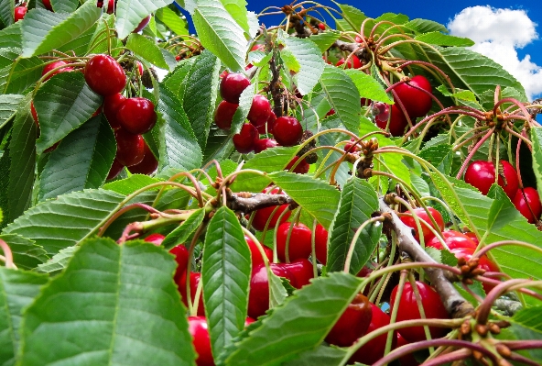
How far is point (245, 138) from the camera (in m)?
0.64
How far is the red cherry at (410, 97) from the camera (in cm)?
76.0
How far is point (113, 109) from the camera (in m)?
0.56
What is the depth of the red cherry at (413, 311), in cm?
41.8
